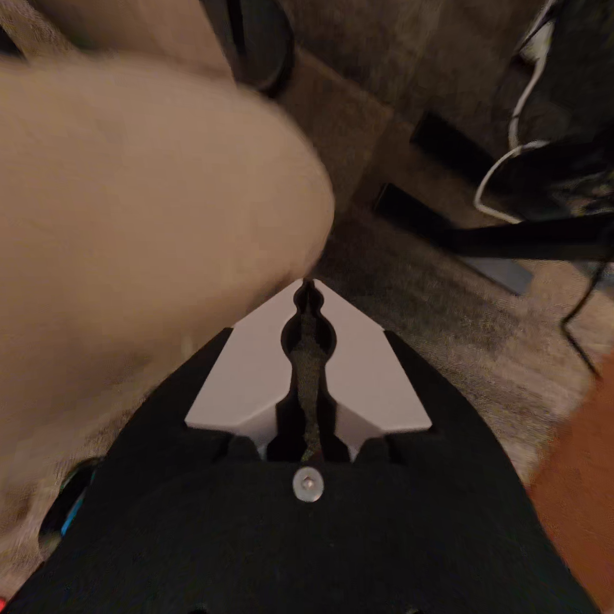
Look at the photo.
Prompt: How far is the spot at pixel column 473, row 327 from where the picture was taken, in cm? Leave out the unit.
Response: 83.9

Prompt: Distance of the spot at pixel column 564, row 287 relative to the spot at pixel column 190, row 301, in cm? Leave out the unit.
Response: 116.3

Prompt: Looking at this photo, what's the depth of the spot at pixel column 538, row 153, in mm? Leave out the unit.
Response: 617

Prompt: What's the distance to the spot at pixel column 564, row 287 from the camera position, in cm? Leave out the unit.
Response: 85.1

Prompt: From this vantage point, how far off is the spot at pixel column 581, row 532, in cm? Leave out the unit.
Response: 7.8

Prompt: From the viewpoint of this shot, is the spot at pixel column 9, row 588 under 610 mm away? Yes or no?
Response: no

